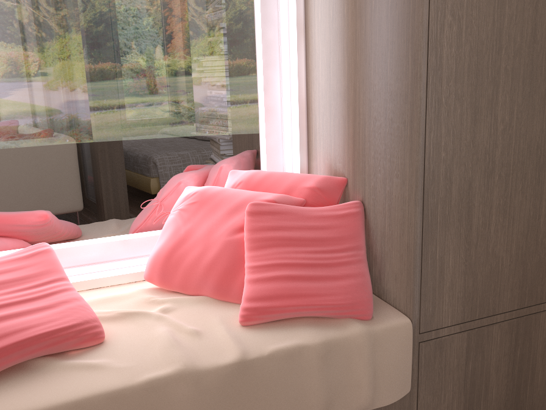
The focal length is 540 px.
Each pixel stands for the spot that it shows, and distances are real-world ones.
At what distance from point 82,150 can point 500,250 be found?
1256 millimetres

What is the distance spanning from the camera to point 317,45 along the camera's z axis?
5.50 ft

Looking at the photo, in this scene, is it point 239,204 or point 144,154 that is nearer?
point 239,204

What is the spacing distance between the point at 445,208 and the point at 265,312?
0.52 meters

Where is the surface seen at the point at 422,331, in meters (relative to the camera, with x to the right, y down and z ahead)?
(0.39, 0.33, 1.39)

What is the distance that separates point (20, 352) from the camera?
116 centimetres

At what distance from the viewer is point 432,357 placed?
1428mm

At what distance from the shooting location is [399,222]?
137 centimetres

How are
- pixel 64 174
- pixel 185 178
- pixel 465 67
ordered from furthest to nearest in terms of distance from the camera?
pixel 185 178 → pixel 64 174 → pixel 465 67

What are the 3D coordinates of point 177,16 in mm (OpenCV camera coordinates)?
(-299, -591, 1705)

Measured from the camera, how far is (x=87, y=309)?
1.33 metres

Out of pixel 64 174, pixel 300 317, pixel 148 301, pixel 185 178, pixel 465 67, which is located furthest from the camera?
pixel 185 178

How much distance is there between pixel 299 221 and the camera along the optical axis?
147 cm

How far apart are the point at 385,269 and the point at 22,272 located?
94cm

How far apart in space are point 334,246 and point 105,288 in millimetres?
722

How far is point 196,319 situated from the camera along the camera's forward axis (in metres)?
1.40

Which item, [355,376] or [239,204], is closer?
[355,376]

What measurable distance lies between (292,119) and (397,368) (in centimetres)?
89

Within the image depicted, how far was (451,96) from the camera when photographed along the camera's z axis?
1.28 m

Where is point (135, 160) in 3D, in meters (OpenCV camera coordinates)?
(-0.44, -0.14, 1.75)

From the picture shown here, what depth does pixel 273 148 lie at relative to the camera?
6.21 feet

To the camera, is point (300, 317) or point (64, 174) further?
point (64, 174)

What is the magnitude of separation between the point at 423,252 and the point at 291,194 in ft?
1.46
